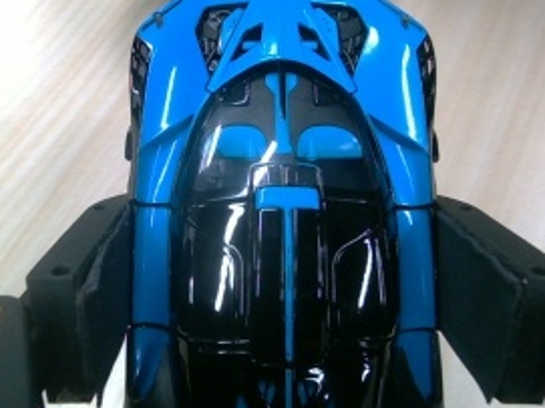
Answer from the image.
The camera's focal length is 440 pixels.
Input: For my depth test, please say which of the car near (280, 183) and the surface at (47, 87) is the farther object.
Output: The surface at (47, 87) is more distant.
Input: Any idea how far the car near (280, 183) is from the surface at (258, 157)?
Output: My estimate is 0.3 inches.
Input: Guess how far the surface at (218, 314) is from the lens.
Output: Roughly 2.9 inches.
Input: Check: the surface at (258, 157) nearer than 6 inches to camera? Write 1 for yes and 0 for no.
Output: 1
